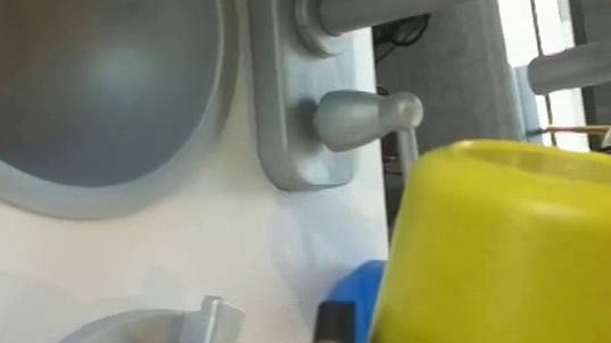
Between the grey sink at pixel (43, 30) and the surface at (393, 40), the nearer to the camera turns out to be the grey sink at pixel (43, 30).
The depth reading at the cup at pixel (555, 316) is 115 millimetres.
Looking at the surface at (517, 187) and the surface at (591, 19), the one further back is the surface at (591, 19).
